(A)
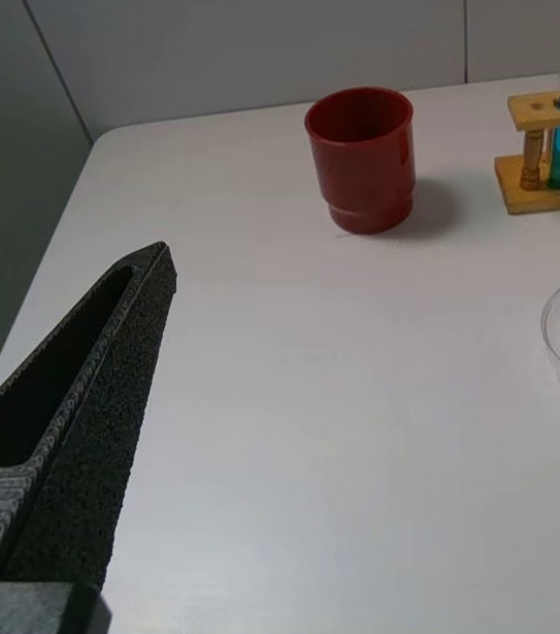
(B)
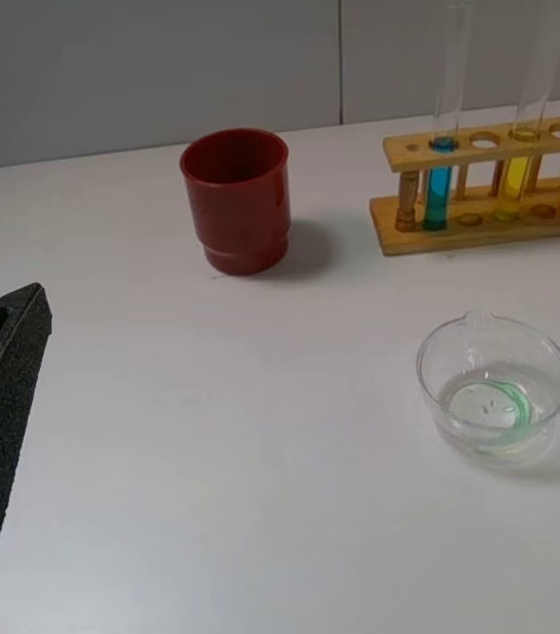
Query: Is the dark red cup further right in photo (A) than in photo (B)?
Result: yes
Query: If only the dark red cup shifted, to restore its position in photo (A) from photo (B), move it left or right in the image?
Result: right
